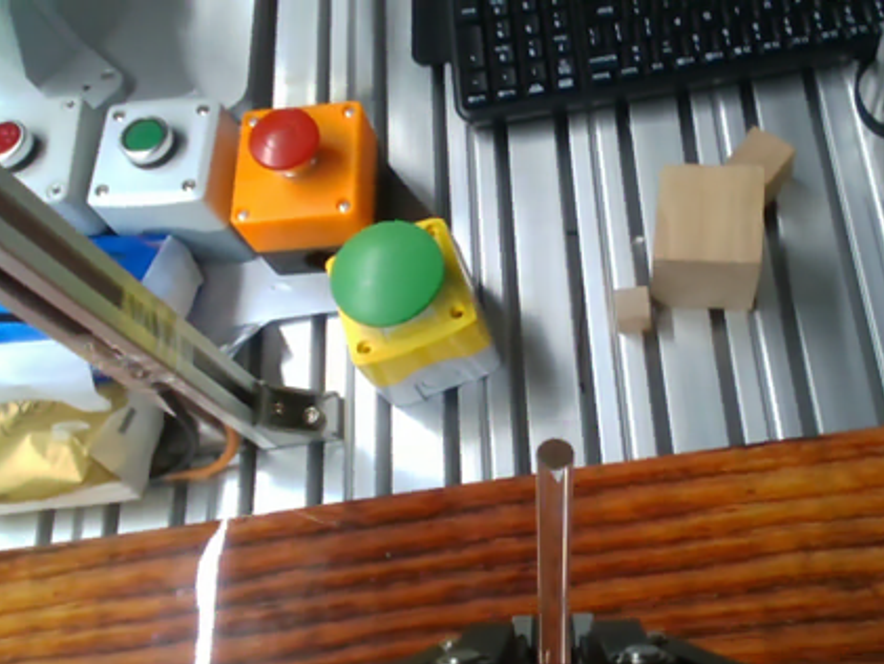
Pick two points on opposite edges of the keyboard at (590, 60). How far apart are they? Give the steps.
True span ≈ 24.5 cm
Edges: (452, 60), (845, 60)
Span in pixels = 845 - 452 = 393 px
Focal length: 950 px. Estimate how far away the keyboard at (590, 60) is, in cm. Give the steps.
Depth = focal length * true span / span in pixels = 950 * 24.5 / 393 = 59.2 cm
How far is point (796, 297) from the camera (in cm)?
54.0
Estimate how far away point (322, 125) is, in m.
0.549
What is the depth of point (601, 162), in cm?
59.3
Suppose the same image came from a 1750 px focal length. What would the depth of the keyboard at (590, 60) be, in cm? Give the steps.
Depth = focal length * true span / span in pixels = 1750 * 24.5 / 393 = 109.1 cm
